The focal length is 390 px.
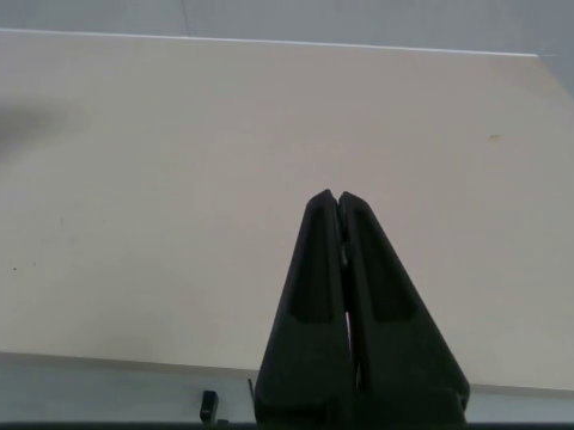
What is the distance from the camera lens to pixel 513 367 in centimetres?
28.4

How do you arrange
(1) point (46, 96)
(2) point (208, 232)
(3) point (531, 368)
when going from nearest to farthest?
1. (3) point (531, 368)
2. (2) point (208, 232)
3. (1) point (46, 96)

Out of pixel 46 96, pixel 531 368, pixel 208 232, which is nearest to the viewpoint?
pixel 531 368

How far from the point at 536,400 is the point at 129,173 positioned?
1.390ft

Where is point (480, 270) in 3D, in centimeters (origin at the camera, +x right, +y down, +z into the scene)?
(17.4, 5.1, 34.4)

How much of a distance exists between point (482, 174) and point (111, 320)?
1.310 ft

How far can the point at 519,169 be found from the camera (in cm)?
44.0

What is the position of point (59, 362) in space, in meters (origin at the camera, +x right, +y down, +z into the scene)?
(-0.168, 0.109, 0.298)

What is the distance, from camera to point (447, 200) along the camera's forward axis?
405 millimetres

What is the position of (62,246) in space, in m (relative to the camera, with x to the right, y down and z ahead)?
(-0.203, 0.029, 0.366)

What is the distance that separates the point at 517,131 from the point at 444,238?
0.231 meters

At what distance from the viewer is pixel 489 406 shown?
11.19 inches

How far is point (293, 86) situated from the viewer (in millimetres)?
551

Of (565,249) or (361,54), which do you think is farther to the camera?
(361,54)

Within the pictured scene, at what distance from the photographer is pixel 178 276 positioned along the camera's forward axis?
0.344m

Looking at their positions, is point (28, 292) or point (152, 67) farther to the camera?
point (152, 67)

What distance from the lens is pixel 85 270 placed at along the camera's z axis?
1.144 ft

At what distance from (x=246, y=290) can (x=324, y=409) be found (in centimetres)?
27.8

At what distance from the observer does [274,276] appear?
34.3 centimetres

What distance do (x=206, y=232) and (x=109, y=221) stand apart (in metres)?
0.094

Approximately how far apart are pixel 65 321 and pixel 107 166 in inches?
7.24

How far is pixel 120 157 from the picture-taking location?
0.449m

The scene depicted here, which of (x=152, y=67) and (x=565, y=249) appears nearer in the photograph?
(x=565, y=249)
